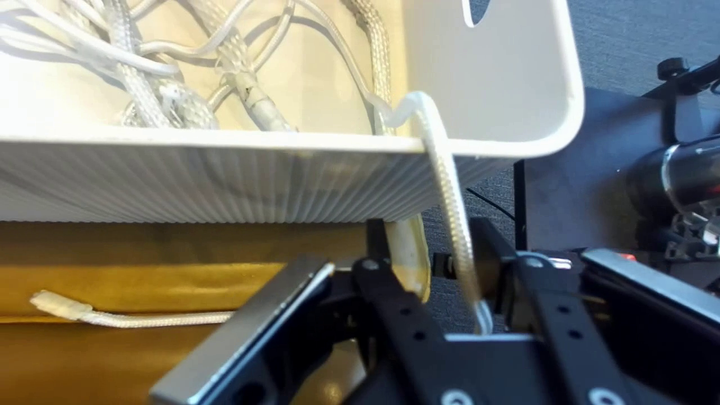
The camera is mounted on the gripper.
For this image, determine the depth of the surface at column 527, row 219.

33.8 centimetres

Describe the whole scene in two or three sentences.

A white plastic bin with ribbed sides holds a tangle of white and clear cords, and one braided white cord hangs over its edge towards the black gripper. Below the bin is a golden-brown container or surface with another white cord lying on it. Black equipment is visible on the right.

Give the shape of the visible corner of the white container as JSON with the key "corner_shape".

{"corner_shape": "rounded"}

i need the depth for the surface at column 544, row 22

17.5 centimetres

checking depth order, the surface at column 20, row 208 or the surface at column 637, row 125 nearer the camera?

The surface at column 20, row 208

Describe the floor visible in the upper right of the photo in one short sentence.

The floor is a dark blue-grey, carpet-like surface.

What distance separates the white storage box near column 253, row 174 from the camera?

16.4 centimetres

